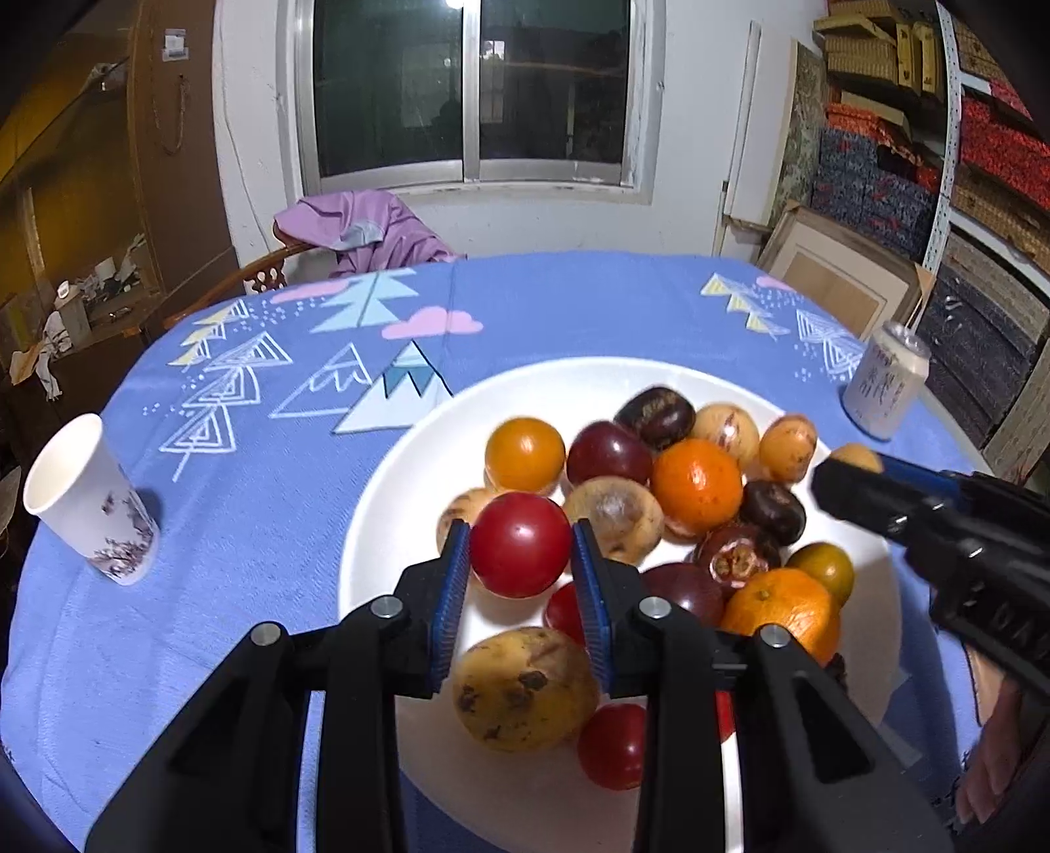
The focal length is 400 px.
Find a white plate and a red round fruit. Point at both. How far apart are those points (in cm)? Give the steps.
White plate: at (407, 473), depth ≈ 17.8 cm
Red round fruit: at (520, 545), depth ≈ 10.8 cm
Gap in the image plane ≈ 5.2 cm
Depth gap = 17.8 - 10.8 = 7.0 cm
Straight-line distance = √(gap in the image plane² + depth gap²) = √(5.2² + 7.0²) = 8.7 cm
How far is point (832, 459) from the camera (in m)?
0.103
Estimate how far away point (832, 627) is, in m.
0.092
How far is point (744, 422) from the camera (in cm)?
19.0
